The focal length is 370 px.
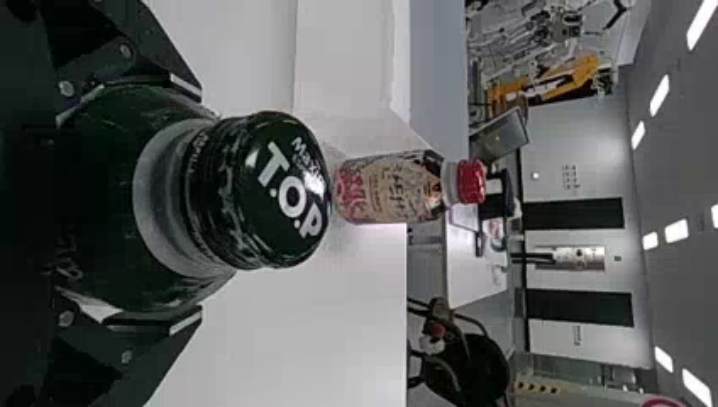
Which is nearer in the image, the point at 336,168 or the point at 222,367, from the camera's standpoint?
the point at 222,367

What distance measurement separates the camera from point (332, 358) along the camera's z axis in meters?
0.33

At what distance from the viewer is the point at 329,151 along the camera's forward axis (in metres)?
0.34

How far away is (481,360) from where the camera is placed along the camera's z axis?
4.763 ft

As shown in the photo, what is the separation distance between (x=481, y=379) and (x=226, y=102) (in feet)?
4.85

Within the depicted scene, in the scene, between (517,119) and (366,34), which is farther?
(517,119)

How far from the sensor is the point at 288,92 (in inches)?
11.89

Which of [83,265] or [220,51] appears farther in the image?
[220,51]

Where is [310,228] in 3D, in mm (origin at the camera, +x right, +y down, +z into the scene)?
(-13, 7, 93)

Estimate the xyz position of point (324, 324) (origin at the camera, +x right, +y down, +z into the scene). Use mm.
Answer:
(-35, 109, 325)

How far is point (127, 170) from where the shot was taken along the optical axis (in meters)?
0.09

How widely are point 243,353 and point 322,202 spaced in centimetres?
18.5

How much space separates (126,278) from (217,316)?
14.6 centimetres

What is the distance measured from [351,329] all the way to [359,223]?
110 mm

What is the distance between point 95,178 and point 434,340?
161.9 centimetres

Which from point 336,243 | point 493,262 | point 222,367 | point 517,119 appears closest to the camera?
point 222,367

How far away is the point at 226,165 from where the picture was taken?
3.17 inches

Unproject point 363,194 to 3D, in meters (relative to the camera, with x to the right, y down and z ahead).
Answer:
(-0.001, -0.007, 0.326)

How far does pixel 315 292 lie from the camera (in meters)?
0.32

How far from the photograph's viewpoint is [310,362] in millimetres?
305

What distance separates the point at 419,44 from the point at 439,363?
1217 millimetres

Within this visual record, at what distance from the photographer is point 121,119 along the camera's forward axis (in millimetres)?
92

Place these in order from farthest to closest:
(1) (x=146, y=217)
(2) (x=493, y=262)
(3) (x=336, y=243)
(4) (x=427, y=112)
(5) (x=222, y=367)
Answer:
(2) (x=493, y=262)
(4) (x=427, y=112)
(3) (x=336, y=243)
(5) (x=222, y=367)
(1) (x=146, y=217)
